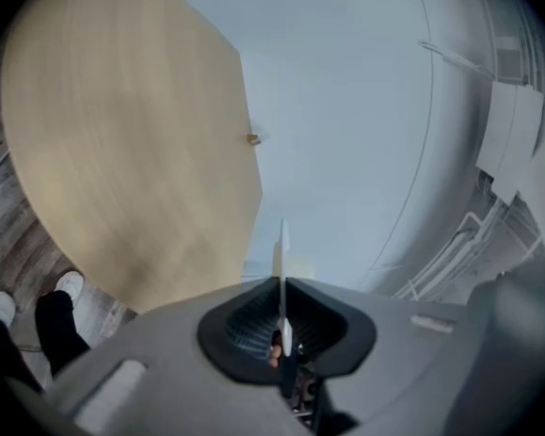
Q1. Is it the case that the spot at (154, 271) is closer to the camera than the spot at (315, 236)?
A1. yes

Q2. Which lies at a shorter distance from the camera: the spot at (354, 200) or the spot at (200, 105)?
A2. the spot at (200, 105)

Q3. What margin of depth does the spot at (334, 235) have over the spot at (256, 88)?
A3. 76.3 cm

Q4. How far is the spot at (161, 258) from me, looking through this camera?
A4. 23.0 cm

Q5. Calculate the distance from the spot at (200, 105) to the spot at (154, 271).
A5. 44.1 cm

Q6. What distance is there between the spot at (161, 258) and the spot at (315, 236)?
A6. 137.4 cm

